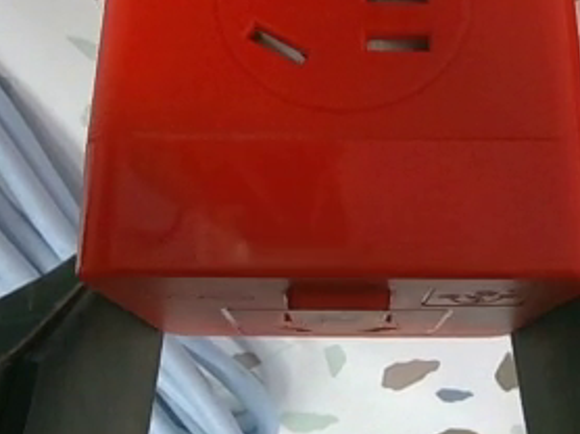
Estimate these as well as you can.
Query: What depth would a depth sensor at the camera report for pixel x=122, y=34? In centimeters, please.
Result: 10.1 cm.
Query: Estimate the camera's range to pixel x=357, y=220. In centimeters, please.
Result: 9.5 cm.
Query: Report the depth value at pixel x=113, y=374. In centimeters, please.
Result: 11.3 cm.
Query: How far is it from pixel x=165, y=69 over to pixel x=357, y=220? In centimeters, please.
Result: 2.9 cm.
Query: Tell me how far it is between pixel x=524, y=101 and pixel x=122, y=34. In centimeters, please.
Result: 5.0 cm.
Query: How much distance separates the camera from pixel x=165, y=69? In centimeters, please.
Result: 9.9 cm.
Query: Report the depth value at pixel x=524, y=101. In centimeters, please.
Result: 9.6 cm.
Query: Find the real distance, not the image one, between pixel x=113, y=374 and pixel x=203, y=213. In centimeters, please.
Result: 3.0 cm.
